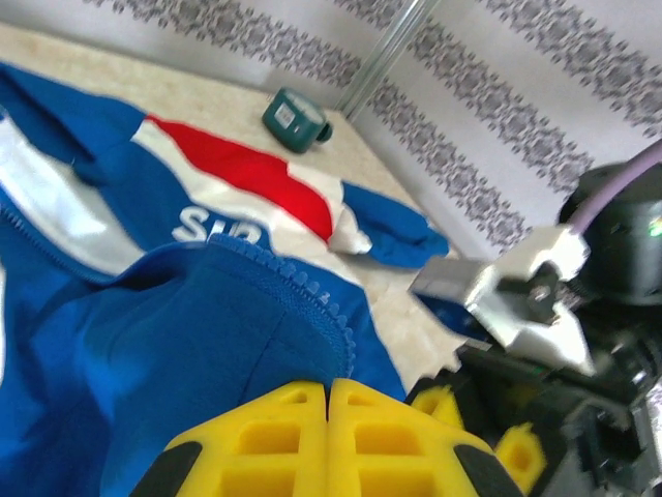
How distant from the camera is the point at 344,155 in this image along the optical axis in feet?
2.337

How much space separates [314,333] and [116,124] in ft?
1.184

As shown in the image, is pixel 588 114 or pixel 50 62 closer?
pixel 50 62

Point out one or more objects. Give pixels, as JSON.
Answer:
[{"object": "jacket", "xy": [133, 352]}]

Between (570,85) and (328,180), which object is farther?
(570,85)

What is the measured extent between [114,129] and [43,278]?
6.62 inches

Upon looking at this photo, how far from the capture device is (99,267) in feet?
0.904

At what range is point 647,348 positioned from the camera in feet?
0.687

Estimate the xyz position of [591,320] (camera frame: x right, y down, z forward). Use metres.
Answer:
(0.151, 0.039, 0.228)

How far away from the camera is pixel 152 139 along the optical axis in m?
0.387

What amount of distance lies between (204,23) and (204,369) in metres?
0.624

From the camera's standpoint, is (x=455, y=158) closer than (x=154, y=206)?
No

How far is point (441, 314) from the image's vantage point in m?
0.187

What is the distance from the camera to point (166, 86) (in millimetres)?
528

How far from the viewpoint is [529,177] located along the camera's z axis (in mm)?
676

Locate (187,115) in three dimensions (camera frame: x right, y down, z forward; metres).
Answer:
(-0.172, -0.172, 0.511)

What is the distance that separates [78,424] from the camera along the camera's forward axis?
0.218 metres

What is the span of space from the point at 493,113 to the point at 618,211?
0.577 meters
